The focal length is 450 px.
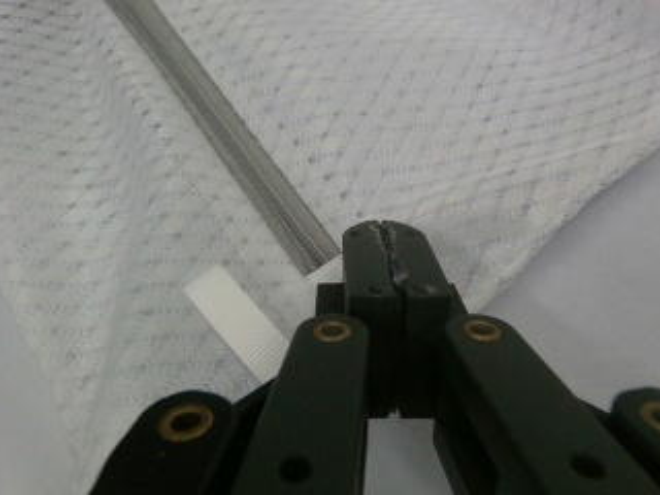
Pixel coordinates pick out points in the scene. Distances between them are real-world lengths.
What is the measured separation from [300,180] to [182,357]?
54 mm

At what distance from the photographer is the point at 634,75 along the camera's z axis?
0.408 feet

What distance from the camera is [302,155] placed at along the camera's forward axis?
135mm

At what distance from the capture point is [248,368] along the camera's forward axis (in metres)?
0.093

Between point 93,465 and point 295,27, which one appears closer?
point 93,465

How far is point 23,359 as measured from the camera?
13.0 centimetres

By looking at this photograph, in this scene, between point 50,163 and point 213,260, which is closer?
point 213,260

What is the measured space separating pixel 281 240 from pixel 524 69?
9.3cm

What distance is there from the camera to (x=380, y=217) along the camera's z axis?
10.5 cm

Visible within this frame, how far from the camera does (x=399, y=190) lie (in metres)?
0.111

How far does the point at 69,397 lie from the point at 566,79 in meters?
0.155

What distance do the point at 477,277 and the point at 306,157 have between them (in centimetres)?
6.6

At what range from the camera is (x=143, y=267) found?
0.108 meters

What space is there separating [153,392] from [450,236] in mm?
71

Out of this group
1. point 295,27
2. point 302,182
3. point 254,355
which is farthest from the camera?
point 295,27

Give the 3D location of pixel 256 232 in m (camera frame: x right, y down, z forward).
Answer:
(-0.017, -0.004, 0.109)

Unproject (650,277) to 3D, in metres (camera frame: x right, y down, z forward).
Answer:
(0.075, 0.007, 0.101)

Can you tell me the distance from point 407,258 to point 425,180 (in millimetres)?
44

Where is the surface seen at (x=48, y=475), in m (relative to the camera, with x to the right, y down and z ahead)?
(-0.068, 0.055, 0.112)

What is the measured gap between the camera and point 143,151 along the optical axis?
0.133 metres

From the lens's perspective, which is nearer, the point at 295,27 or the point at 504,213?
the point at 504,213

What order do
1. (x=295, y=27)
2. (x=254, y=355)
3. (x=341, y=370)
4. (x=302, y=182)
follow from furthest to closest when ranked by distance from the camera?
1. (x=295, y=27)
2. (x=302, y=182)
3. (x=254, y=355)
4. (x=341, y=370)

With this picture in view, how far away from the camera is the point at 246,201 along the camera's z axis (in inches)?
4.57
